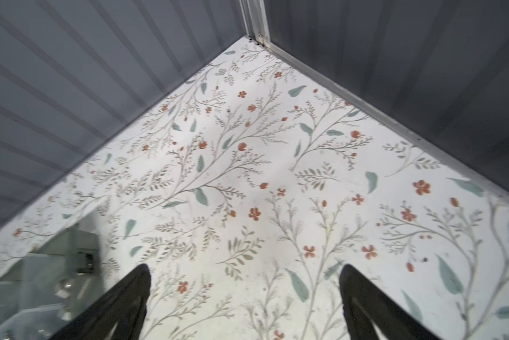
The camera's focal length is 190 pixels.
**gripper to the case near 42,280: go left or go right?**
I'm going with left.

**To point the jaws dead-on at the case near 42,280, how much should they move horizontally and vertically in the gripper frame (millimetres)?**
Shift 283 mm left and 167 mm down.

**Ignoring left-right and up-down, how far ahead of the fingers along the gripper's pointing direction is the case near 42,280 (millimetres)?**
112 mm in the pointing direction.

